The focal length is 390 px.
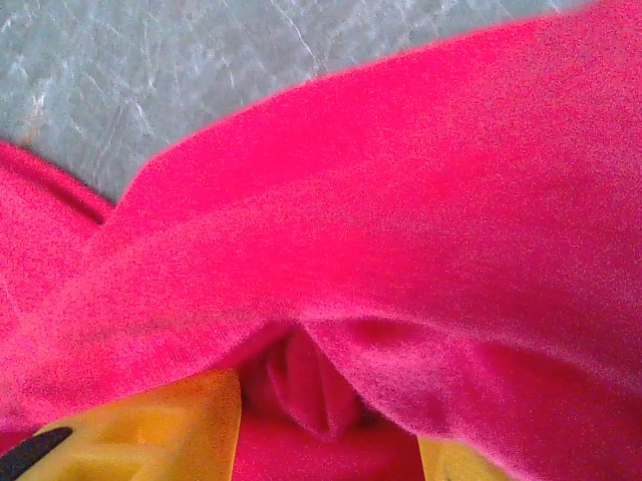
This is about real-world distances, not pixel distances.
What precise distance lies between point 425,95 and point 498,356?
0.076 m

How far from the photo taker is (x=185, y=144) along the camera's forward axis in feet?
0.448

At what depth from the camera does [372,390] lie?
0.084 meters

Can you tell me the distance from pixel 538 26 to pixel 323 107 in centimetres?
6.5

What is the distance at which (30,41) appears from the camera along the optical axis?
0.599ft

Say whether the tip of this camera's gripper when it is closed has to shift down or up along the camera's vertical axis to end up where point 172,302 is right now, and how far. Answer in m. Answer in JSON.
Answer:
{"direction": "up", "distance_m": 0.019}

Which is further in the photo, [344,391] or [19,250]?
[19,250]

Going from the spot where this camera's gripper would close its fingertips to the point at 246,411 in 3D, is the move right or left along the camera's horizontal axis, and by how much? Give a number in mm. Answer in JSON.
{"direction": "left", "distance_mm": 25}

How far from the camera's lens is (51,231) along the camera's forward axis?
185mm

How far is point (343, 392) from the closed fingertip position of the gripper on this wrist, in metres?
0.017

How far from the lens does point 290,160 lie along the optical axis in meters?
0.122

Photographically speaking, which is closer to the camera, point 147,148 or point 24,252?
point 147,148

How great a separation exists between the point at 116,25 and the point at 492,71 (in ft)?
0.495

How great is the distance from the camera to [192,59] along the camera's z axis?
0.154 meters

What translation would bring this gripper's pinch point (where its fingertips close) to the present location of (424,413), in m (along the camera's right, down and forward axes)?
(0.020, 0.001, -0.013)

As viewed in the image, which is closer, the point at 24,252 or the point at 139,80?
the point at 139,80

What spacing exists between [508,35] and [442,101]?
2.7 centimetres

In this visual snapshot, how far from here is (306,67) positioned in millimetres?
139

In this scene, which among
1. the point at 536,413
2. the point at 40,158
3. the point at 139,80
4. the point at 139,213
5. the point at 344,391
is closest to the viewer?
the point at 536,413

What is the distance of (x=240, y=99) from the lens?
0.150m

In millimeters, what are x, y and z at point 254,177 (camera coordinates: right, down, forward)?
(-23, -19, 125)

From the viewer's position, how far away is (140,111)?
0.553ft

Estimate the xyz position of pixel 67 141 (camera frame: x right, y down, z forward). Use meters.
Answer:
(-0.125, -0.046, 0.188)

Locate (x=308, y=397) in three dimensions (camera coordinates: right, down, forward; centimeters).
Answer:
(-0.5, 4.5, 11.1)

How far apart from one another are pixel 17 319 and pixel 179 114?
151 millimetres

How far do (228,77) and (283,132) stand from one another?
44 mm

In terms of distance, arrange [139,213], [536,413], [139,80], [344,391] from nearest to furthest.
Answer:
[536,413], [344,391], [139,213], [139,80]
